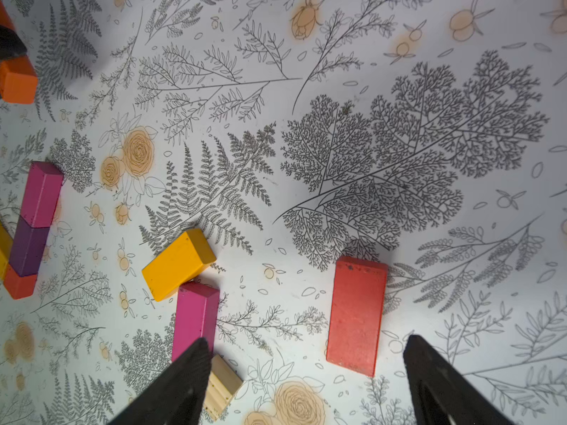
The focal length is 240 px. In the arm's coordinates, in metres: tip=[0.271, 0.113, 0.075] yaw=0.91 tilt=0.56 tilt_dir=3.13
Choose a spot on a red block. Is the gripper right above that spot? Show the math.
Red block: at (360, 279)
Going straight down, the gripper lands at: (337, 302)
Error right in the picture ~ 0.013 m
Error up in the picture ~ 0.015 m
Picture right, in the arm's axes = (cos(yaw), sin(yaw)) = (cos(0.91), sin(0.91)) = (0.614, 0.790)
Picture up, in the arm's axes = (-sin(yaw), cos(yaw)) = (-0.790, 0.614)
Move = error right * picture right + error up * picture up = 0.013 * (0.614, 0.790) + 0.015 * (-0.790, 0.614) = (-0.004, 0.019) m
Target = tip + move = (0.271, 0.113) + (-0.004, 0.019) = (0.267, 0.132) m
Length of the move = sqrt((-0.004)**2 + 0.019**2) = 0.019 m
Lined up (within 0.02 m)? 0.019 < 0.02, so yes
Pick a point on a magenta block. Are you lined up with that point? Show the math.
Magenta block: at (197, 297)
Going straight down, the gripper lands at: (337, 302)
Error right in the picture ~ -0.108 m
Error up in the picture ~ -0.011 m (as if seen from straight overhead; perspective puts the point's pixel above the landing spot)
Picture right, in the arm's axes = (cos(yaw), sin(yaw)) = (cos(0.91), sin(0.91)) = (0.614, 0.790)
Picture up, in the arm's axes = (-sin(yaw), cos(yaw)) = (-0.790, 0.614)
Move = error right * picture right + error up * picture up = -0.108 * (0.614, 0.790) + (-0.011) * (-0.790, 0.614) = (-0.058, -0.092) m
Target = tip + move = (0.271, 0.113) + (-0.058, -0.092) = (0.213, 0.021) m
Length of the move = sqrt((-0.058)**2 + (-0.092)**2) = 0.109 m
Lined up (within 0.02 m)? 0.109 >= 0.02, so no
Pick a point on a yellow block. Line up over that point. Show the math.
Yellow block: at (187, 255)
Going straight down, the gripper lands at: (337, 302)
Error right in the picture ~ -0.115 m
Error up in the picture ~ 0.018 m
Picture right, in the arm's axes = (cos(yaw), sin(yaw)) = (cos(0.91), sin(0.91)) = (0.614, 0.790)
Picture up, in the arm's axes = (-sin(yaw), cos(yaw)) = (-0.790, 0.614)
Move = error right * picture right + error up * picture up = -0.115 * (0.614, 0.790) + 0.018 * (-0.790, 0.614) = (-0.085, -0.080) m
Target = tip + move = (0.271, 0.113) + (-0.085, -0.080) = (0.186, 0.033) m
Length of the move = sqrt((-0.085)**2 + (-0.080)**2) = 0.117 m
Lined up before the move (within 0.02 m)? 0.117 >= 0.02, so no
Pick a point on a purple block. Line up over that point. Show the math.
Purple block: at (29, 241)
Going straight down, the gripper lands at: (337, 302)
Error right in the picture ~ -0.337 m
Error up in the picture ~ 0.017 m
Picture right, in the arm's axes = (cos(yaw), sin(yaw)) = (cos(0.91), sin(0.91)) = (0.614, 0.790)
Picture up, in the arm's axes = (-sin(yaw), cos(yaw)) = (-0.790, 0.614)
Move = error right * picture right + error up * picture up = -0.337 * (0.614, 0.790) + 0.017 * (-0.790, 0.614) = (-0.220, -0.256) m
Target = tip + move = (0.271, 0.113) + (-0.220, -0.256) = (0.051, -0.143) m
Length of the move = sqrt((-0.220)**2 + (-0.256)**2) = 0.338 m
Lined up before the move (within 0.02 m)? 0.338 >= 0.02, so no
